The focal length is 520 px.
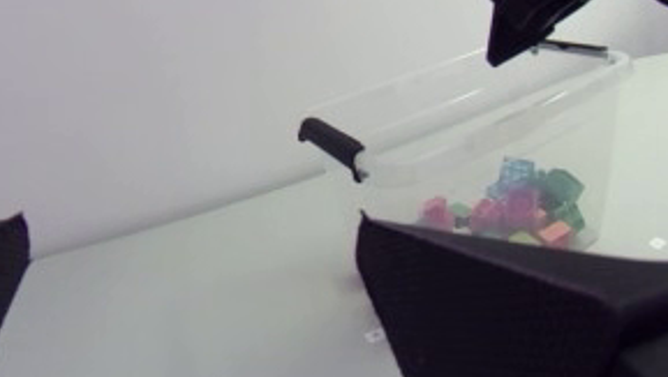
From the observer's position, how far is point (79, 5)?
59.0 cm

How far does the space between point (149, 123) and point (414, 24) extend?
43.2 centimetres

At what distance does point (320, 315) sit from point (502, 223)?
19.3cm

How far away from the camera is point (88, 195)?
2.258 feet

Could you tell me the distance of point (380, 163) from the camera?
348 millimetres

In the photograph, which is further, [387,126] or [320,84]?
[320,84]

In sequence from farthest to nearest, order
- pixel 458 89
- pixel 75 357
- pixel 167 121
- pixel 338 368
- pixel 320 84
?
pixel 320 84, pixel 167 121, pixel 458 89, pixel 75 357, pixel 338 368

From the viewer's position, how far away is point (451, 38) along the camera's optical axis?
2.700 feet

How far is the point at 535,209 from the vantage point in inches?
16.58

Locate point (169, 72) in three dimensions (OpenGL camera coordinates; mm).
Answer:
(-221, 156, -671)

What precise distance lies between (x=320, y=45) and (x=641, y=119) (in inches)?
20.09

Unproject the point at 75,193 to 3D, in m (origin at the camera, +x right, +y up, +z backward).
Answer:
(-0.363, -0.015, -0.679)

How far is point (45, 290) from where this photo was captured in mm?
602

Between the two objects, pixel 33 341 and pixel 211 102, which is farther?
pixel 211 102

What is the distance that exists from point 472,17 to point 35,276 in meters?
0.785

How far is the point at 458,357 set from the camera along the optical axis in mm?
78

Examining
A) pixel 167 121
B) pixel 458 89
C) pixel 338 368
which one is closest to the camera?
pixel 338 368

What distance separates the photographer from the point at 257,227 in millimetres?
680

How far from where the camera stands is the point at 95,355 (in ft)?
1.567

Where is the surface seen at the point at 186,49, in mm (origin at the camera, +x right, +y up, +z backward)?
(-197, 187, -668)

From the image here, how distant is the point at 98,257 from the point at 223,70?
316mm

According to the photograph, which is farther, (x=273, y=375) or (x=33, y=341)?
(x=33, y=341)

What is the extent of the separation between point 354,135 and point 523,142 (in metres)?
0.179
